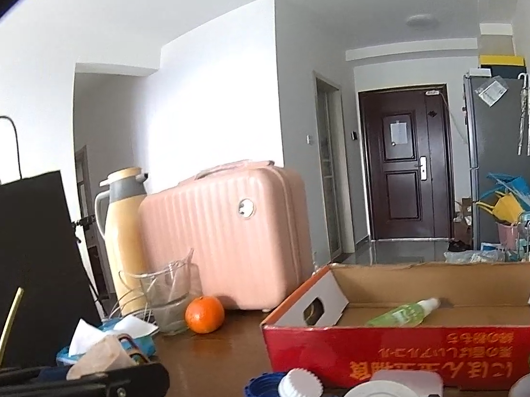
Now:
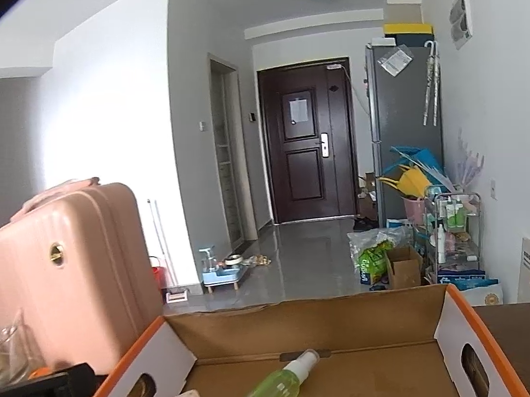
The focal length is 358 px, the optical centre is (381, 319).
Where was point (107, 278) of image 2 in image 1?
[284, 233]
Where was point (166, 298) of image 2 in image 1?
hidden
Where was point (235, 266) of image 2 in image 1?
hidden
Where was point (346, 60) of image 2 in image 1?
[443, 87]
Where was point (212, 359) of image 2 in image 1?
[360, 304]
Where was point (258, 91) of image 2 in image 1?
[359, 111]
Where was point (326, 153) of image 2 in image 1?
[424, 176]
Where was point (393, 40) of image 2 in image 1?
[488, 71]
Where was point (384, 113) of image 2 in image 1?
[481, 141]
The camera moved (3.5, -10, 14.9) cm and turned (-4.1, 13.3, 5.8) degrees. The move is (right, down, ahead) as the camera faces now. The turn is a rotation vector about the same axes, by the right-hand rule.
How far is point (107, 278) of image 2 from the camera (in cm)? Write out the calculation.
Same point in image 1: (284, 233)
Lens distortion: too large to triangulate
Depth: about 32.1 cm
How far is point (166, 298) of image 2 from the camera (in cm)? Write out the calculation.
Same point in image 1: hidden, so can't triangulate
Depth: about 255.6 cm
